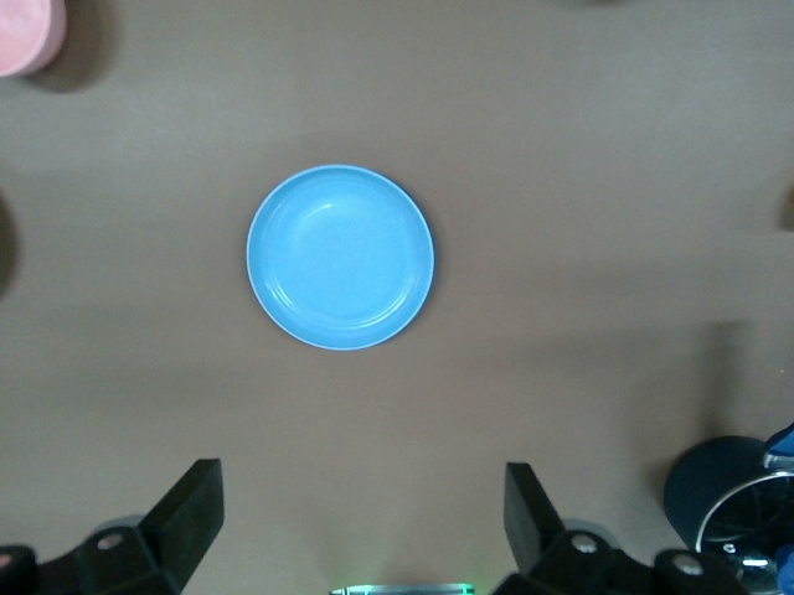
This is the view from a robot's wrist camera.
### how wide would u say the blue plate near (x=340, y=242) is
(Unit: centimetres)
20.0

